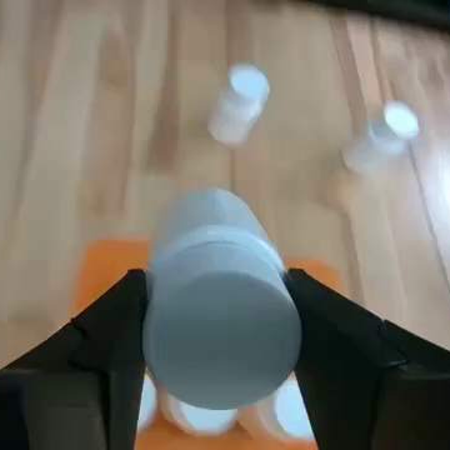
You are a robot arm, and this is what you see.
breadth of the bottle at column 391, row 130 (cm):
3.7
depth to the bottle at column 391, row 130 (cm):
36.8
